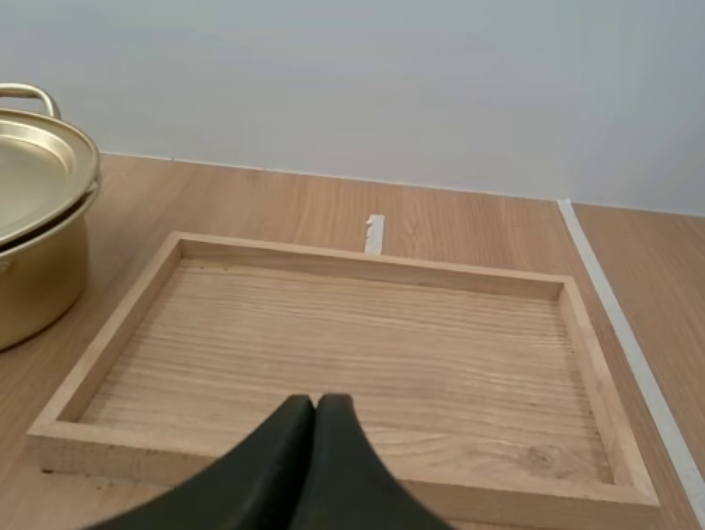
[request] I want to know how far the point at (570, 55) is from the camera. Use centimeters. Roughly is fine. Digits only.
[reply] 41
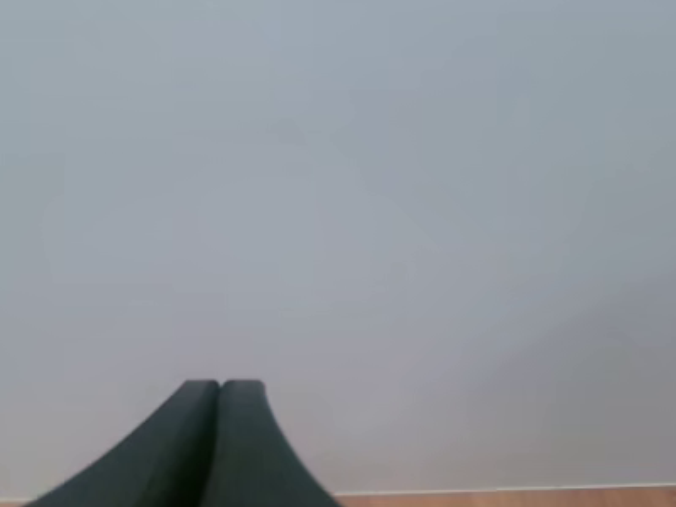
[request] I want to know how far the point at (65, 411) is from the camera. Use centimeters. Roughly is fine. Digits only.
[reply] 42
